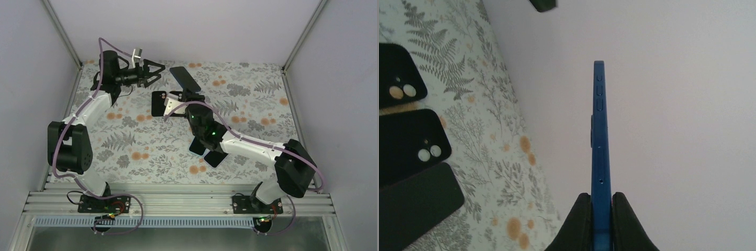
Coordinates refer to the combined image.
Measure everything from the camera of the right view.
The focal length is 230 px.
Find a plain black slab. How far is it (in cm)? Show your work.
Position in the image: (414, 203)
Endpoints: (400, 182), (423, 235)
Apparent size = √((423 - 400)² + (235 - 182)²) = 58 px
Actual size ≈ 6.9 cm
Depth = focal length × actual size / apparent size = 230 × 6.9 / 58 = 27.4 cm
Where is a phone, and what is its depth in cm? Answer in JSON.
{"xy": [600, 128], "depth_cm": 11.3}
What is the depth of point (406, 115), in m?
0.29
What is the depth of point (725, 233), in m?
0.51
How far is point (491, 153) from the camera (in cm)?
42.7
